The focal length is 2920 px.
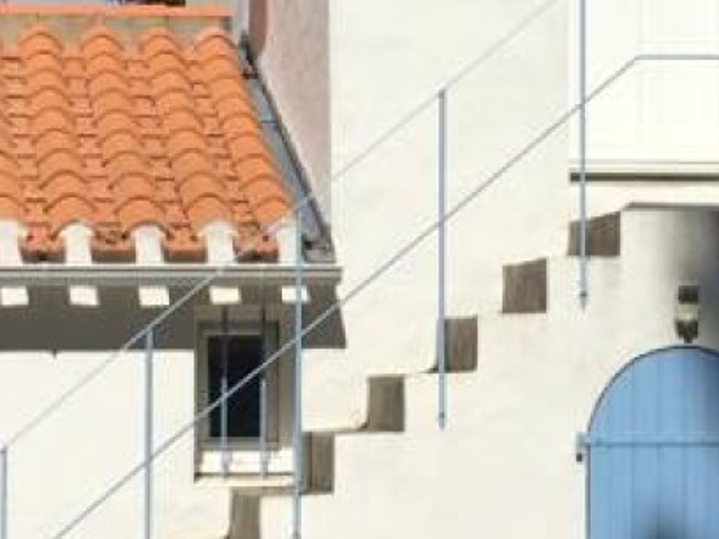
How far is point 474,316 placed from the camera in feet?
36.2

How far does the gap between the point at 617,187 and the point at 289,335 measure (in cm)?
151

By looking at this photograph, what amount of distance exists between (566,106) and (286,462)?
184cm

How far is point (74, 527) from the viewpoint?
440 inches

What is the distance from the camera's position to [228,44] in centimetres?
1346

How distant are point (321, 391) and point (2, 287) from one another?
133cm

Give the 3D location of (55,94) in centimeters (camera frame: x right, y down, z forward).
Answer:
(-130, -75, 1261)

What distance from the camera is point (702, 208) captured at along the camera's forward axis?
419 inches

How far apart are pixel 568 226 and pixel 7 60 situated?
2.87m

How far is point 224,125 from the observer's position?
1246cm

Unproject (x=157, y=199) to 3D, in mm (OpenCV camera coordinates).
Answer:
(-791, -273, 11510)

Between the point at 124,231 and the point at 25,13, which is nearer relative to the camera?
the point at 124,231

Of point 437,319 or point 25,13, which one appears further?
point 25,13

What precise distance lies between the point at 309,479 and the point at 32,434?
48.6 inches

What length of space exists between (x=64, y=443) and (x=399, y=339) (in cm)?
139

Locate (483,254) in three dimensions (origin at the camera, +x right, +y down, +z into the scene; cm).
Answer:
(50, -6, 1170)

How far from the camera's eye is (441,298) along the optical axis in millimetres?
10824

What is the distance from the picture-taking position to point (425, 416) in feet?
34.5

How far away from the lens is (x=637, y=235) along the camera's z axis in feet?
34.7

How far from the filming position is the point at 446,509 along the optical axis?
10.5 meters
